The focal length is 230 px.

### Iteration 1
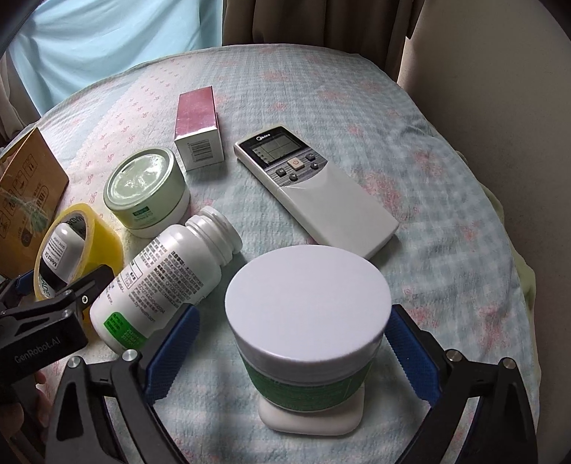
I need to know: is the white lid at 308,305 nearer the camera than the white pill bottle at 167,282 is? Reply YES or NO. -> YES
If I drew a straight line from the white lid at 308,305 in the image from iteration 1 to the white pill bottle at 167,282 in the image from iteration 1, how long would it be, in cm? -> The distance separating the white lid at 308,305 in the image from iteration 1 and the white pill bottle at 167,282 in the image from iteration 1 is roughly 7.9 centimeters.

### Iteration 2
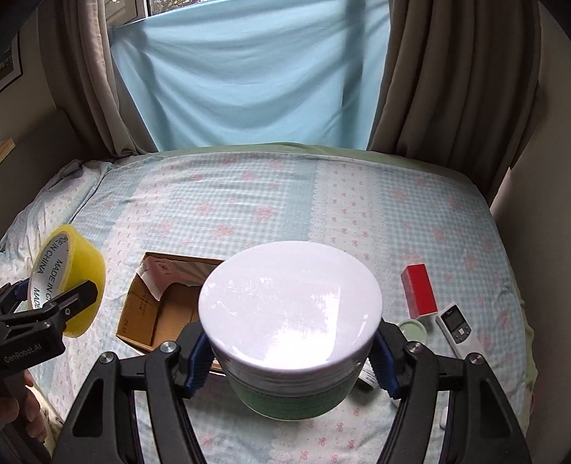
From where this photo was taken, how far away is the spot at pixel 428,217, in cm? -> The z-distance from the camera to the spot at pixel 428,217 is 50.5 centimeters.
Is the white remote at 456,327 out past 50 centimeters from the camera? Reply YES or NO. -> NO
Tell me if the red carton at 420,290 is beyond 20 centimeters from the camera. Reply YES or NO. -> YES
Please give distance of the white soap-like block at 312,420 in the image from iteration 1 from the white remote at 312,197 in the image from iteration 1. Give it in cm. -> Between the white soap-like block at 312,420 in the image from iteration 1 and the white remote at 312,197 in the image from iteration 1, the distance is 14.6 centimeters.
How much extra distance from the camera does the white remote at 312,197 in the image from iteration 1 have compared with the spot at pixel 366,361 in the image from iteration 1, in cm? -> Along the optical axis, the white remote at 312,197 in the image from iteration 1 is offset behind the spot at pixel 366,361 in the image from iteration 1 by 9.3 centimeters.
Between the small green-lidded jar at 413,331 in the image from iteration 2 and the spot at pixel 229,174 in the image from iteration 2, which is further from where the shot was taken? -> Of the spot at pixel 229,174 in the image from iteration 2 and the small green-lidded jar at 413,331 in the image from iteration 2, the camera is farther from the spot at pixel 229,174 in the image from iteration 2.
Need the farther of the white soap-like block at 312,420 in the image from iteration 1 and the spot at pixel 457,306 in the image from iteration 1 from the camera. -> Ranking the white soap-like block at 312,420 in the image from iteration 1 and the spot at pixel 457,306 in the image from iteration 1 by depth, the farther comes out as the spot at pixel 457,306 in the image from iteration 1.
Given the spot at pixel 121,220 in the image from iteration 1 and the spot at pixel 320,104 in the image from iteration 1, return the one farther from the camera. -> Of the spot at pixel 121,220 in the image from iteration 1 and the spot at pixel 320,104 in the image from iteration 1, the more remote from the camera is the spot at pixel 320,104 in the image from iteration 1.
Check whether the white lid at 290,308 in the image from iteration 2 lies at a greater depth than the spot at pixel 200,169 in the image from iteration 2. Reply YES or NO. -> NO
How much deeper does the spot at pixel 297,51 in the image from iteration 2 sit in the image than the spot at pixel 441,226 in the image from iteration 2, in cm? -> With the spot at pixel 441,226 in the image from iteration 2 set to zero depth, the spot at pixel 297,51 in the image from iteration 2 sits at 18.0 centimeters.
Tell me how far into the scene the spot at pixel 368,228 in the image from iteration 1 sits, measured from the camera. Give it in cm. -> The depth at the spot at pixel 368,228 in the image from iteration 1 is 15.2 centimeters.
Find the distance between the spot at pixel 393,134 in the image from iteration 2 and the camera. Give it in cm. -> The camera sees the spot at pixel 393,134 in the image from iteration 2 at a depth of 68.2 centimeters.
